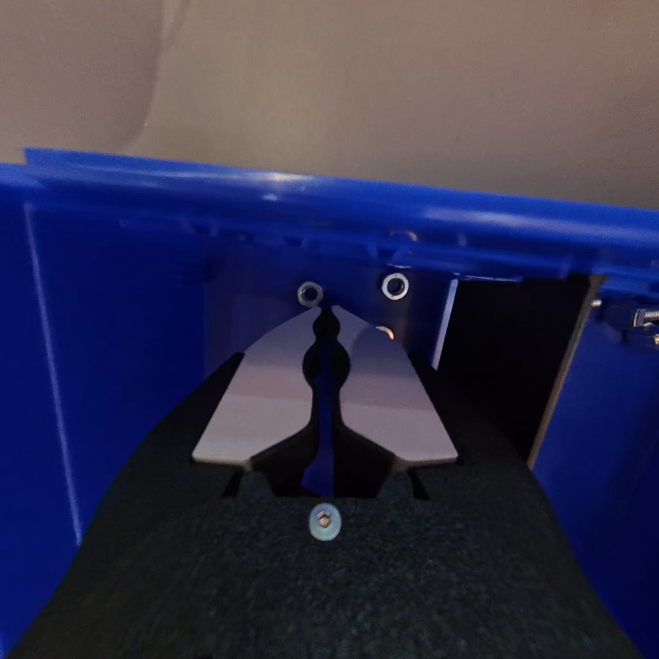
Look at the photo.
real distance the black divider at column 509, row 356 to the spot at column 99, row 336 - 13.7 cm
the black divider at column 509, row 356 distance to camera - 8.7 cm
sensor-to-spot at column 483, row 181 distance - 13.2 cm
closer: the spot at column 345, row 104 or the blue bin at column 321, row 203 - the blue bin at column 321, row 203
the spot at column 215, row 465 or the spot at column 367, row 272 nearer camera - the spot at column 215, row 465
